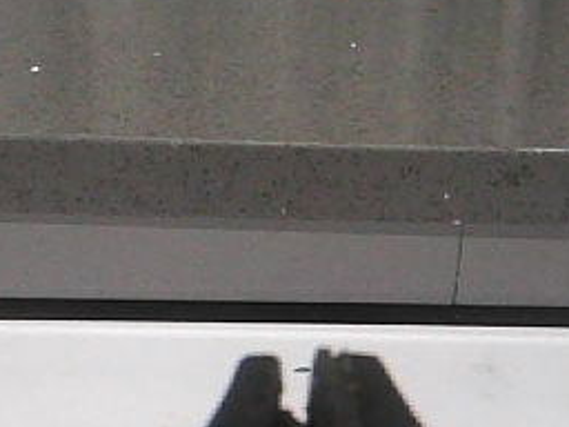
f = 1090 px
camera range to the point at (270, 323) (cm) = 54.4
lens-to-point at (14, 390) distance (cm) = 48.2
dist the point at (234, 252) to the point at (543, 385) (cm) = 16.0
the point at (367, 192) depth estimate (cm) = 51.3
